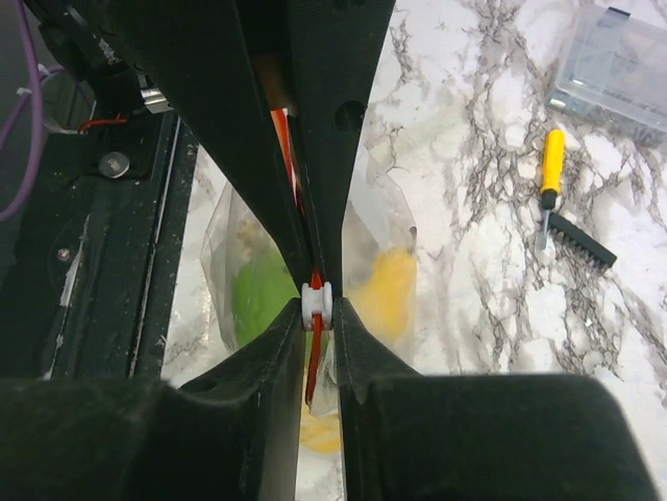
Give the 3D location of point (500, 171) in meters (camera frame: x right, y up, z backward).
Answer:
(0.180, 0.089, -0.447)

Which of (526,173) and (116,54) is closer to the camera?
(116,54)

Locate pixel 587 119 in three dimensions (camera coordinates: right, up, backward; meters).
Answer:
(0.298, 0.158, -0.480)

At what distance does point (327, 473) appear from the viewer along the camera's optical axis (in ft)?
1.10

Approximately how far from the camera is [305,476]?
1.099 ft

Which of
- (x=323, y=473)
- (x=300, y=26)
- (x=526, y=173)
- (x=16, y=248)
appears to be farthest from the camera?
(x=526, y=173)

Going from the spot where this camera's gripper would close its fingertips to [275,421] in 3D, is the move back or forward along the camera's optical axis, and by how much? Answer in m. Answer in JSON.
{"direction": "back", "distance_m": 0.072}

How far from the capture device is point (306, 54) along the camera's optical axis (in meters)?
0.08

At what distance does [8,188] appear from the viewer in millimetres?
403

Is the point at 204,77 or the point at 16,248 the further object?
the point at 16,248

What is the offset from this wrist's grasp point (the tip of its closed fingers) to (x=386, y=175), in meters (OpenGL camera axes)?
(0.059, 0.101, -0.288)

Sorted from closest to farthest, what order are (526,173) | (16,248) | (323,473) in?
1. (323,473)
2. (16,248)
3. (526,173)

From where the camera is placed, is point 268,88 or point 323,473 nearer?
point 268,88

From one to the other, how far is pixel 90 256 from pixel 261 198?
34.8cm

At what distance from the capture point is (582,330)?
1.284ft

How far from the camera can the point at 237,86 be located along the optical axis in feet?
0.28

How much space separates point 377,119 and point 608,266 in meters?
0.28

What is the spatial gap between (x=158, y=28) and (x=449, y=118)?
0.44 m

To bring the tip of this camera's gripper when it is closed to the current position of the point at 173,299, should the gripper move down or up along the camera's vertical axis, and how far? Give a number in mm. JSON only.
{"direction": "down", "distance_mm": 23}

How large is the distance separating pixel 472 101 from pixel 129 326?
438mm

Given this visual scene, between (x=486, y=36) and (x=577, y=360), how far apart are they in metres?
0.40

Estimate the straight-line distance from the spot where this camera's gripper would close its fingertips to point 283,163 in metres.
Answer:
0.06

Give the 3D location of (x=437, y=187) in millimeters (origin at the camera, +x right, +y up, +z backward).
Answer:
(107, 70, -436)

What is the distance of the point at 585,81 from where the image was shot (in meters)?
0.45

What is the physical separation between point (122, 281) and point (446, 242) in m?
0.32

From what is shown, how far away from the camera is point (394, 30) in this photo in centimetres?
50.9

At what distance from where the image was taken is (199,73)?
0.08m
